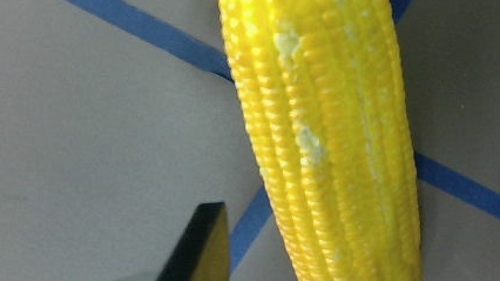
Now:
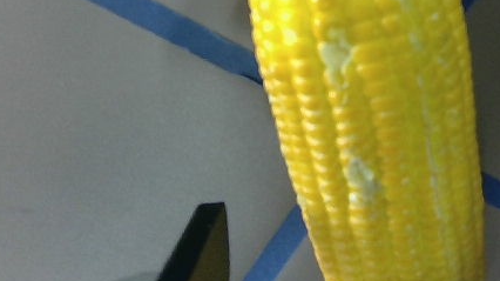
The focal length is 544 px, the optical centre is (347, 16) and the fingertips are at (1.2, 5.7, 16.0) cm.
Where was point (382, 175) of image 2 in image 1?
[327, 141]
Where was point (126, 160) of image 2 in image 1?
[111, 149]
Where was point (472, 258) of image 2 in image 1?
[406, 217]
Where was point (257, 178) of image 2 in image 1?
[227, 163]
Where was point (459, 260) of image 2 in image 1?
[394, 217]
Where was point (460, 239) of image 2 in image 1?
[394, 199]
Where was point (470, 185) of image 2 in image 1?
[401, 154]
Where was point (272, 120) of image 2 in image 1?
[239, 104]
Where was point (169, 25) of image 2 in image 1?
[151, 30]
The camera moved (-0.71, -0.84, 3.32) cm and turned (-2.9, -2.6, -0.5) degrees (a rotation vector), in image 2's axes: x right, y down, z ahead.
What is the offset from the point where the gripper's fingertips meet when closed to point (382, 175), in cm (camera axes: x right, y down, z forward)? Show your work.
Match in image 1: (327, 141)
Lens distortion: small
Without the rotation = (327, 141) rotated by (2.9, 2.6, 0.5) degrees = (351, 112)
Shift in y = 112 - 175 = -63 px
Pixels from centre = 112 - 16 = 96 px
Depth = (focal length * move down - pixels from centre * move ahead) / shift = (544 * (-0.84) - 96 * 3.32) / (-63) = (-456.96 - 318.72) / (-63) = -775.68 / (-63) = 12.3 cm
Right of the camera = (x - centre x) * depth / focal length = (382 - 347) * 12.3 / 544 = 0.8 cm
Down from the camera = (y - centre y) * depth / focal length = (175 - 16) * 12.3 / 544 = 3.6 cm
From the fingertips = (right, down, depth) - fingertips = (0.8, 3.6, 12.3) - (1.2, 5.7, 16.0) = (-0.4, -2.1, -3.7) cm
Would the fingertips close on that exact spot? no
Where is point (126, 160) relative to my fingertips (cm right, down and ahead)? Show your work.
Match in image 1: (111, 149)
Lens distortion: small
Without the rotation = (111, 149) rotated by (2.9, 2.6, 0.5) degrees = (141, 116)
Shift in y = 116 - 160 = -44 px
Pixels from centre = 116 - 16 = 100 px
Depth = (focal length * move down - pixels from centre * move ahead) / shift = (544 * (-0.84) - 100 * 3.32) / (-44) = (-456.96 - 332) / (-44) = -788.96 / (-44) = 17.9 cm
Right of the camera = (x - centre x) * depth / focal length = (126 - 347) * 17.9 / 544 = -7.3 cm
Down from the camera = (y - centre y) * depth / focal length = (160 - 16) * 17.9 / 544 = 4.7 cm
From the fingertips = (right, down, depth) - fingertips = (-7.3, 4.7, 17.9) - (1.2, 5.7, 16.0) = (-8.5, -1.0, 1.9) cm
Would the fingertips close on that exact spot? no
